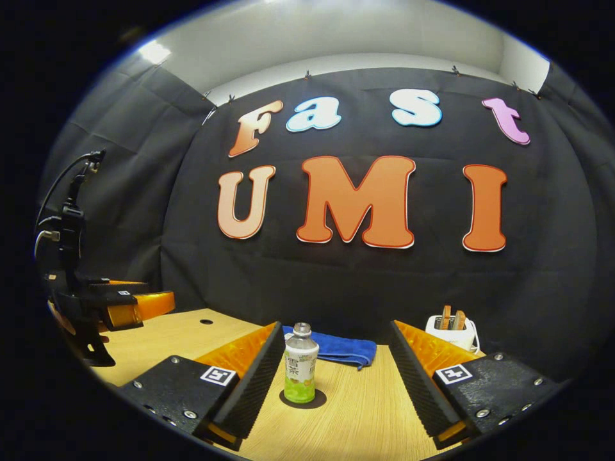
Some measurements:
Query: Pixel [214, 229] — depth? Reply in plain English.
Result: The range from the camera to pixel [214, 229] is 83.8 cm.
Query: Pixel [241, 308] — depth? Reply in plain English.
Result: The range from the camera to pixel [241, 308] is 72.9 cm.
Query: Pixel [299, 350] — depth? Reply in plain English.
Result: The range from the camera to pixel [299, 350] is 26.6 cm.
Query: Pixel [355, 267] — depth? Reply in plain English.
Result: The range from the camera to pixel [355, 267] is 57.5 cm.
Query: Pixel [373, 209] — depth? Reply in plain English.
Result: The range from the camera to pixel [373, 209] is 56.9 cm.
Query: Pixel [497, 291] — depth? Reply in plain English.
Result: The range from the camera to pixel [497, 291] is 38.1 cm.
